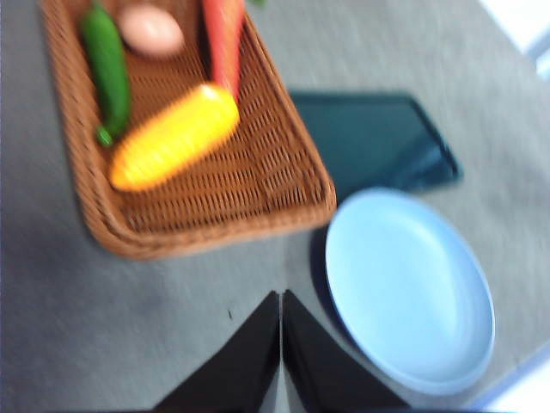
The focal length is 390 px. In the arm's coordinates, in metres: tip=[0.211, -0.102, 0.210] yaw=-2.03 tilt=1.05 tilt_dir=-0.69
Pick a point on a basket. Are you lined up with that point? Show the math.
Basket: pixel (284, 184)
Going straight down, the gripper lands at: (176, 410)
Error right in the image ≈ 0.063 m
Error up in the image ≈ 0.188 m
Image right, in the arm's axes = (cos(yaw), sin(yaw)) = (cos(-2.03), sin(-2.03)) = (-0.443, -0.896)
Image up, in the arm's axes = (-sin(yaw), cos(yaw)) = (0.896, -0.443)
Move = error right · image right + error up · image up = 0.063 · (-0.443, -0.896) + 0.188 · (0.896, -0.443) = (0.141, -0.140) m
Target = tip + move = (0.211, -0.102) + (0.141, -0.140) = (0.352, -0.242) m
Distance to move = √(0.141² + (-0.140)²) = 0.199 m
Lined up (within 0.02 m)? 0.199 ≥ 0.02, so no
